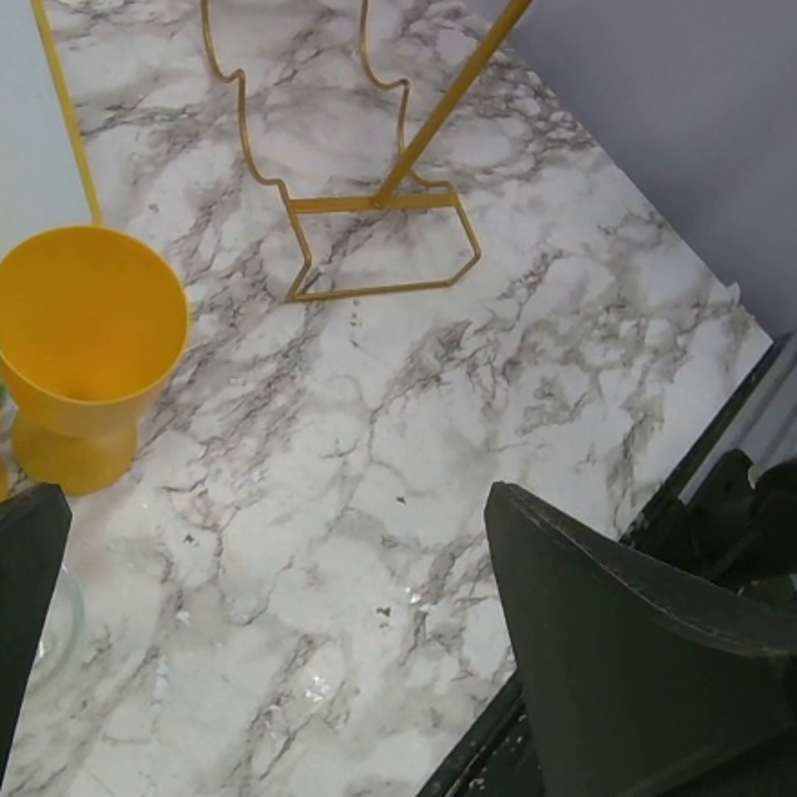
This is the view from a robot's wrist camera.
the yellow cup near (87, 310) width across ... 7.7 cm
